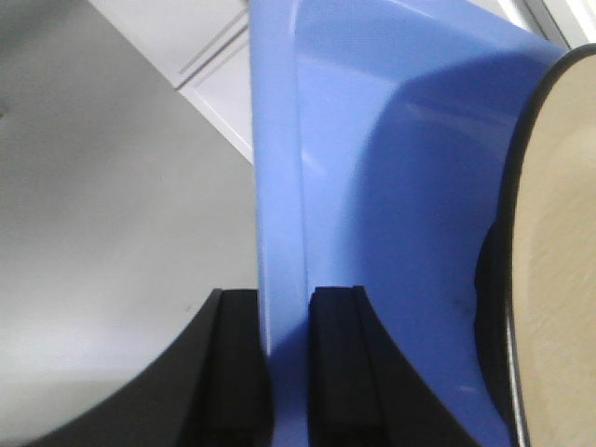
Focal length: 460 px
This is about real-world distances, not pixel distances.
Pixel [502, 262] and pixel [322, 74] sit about 10.0 cm from each other.
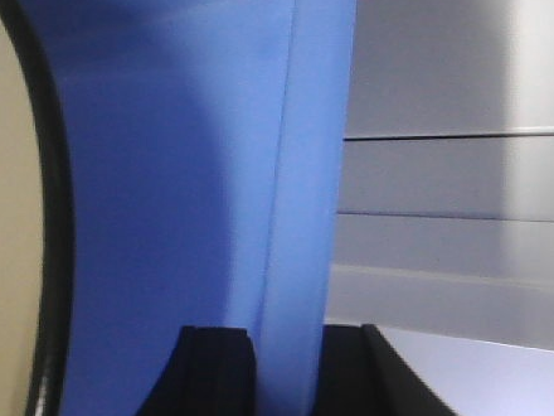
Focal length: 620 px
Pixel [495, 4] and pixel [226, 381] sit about 24.9 cm from each other.
